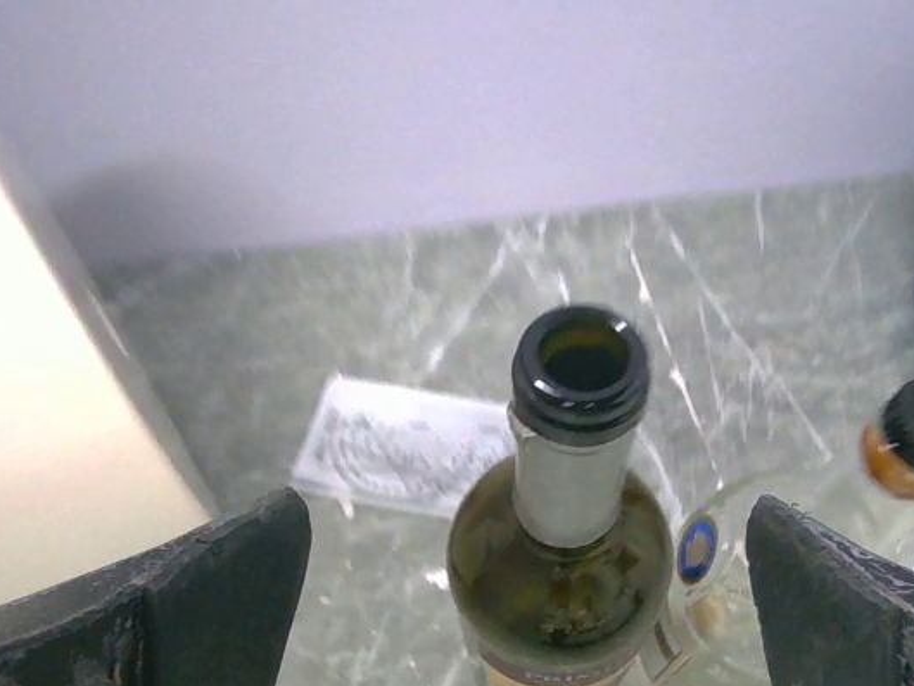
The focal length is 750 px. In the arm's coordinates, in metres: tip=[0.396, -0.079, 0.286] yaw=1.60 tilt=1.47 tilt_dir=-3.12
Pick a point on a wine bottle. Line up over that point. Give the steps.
Wine bottle: at (560, 531)
Spot straight below the gripper: (514, 660)
Offset right in the image ≈ 0.011 m
Offset up in the image ≈ 0.020 m
Image right, in the arm's axes = (cos(yaw), sin(yaw)) = (cos(1.60), sin(1.60)) = (-0.029, 1.000)
Image up, in the arm's axes = (-sin(yaw), cos(yaw)) = (-1.000, -0.029)
Move = offset right · image right + offset up · image up = 0.011 · (-0.029, 1.000) + 0.020 · (-1.000, -0.029) = (-0.020, 0.010) m
Target = tip + move = (0.396, -0.079) + (-0.020, 0.010) = (0.376, -0.069) m
Distance to move = √((-0.020)² + 0.010²) = 0.022 m
Lined up already (within 0.02 m)? 0.022 ≥ 0.02, so no
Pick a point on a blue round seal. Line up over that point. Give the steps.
Blue round seal: at (697, 539)
Spot straight below the gripper: (514, 660)
Offset right in the image ≈ 0.069 m
Offset up in the image ≈ 0.053 m
Image right, in the arm's axes = (cos(yaw), sin(yaw)) = (cos(1.60), sin(1.60)) = (-0.029, 1.000)
Image up, in the arm's axes = (-sin(yaw), cos(yaw)) = (-1.000, -0.029)
Move = offset right · image right + offset up · image up = 0.069 · (-0.029, 1.000) + 0.053 · (-1.000, -0.029) = (-0.055, 0.067) m
Target = tip + move = (0.396, -0.079) + (-0.055, 0.067) = (0.341, -0.012) m
Distance to move = √((-0.055)² + 0.067²) = 0.087 m
Lined up already (within 0.02 m)? 0.087 ≥ 0.02, so no
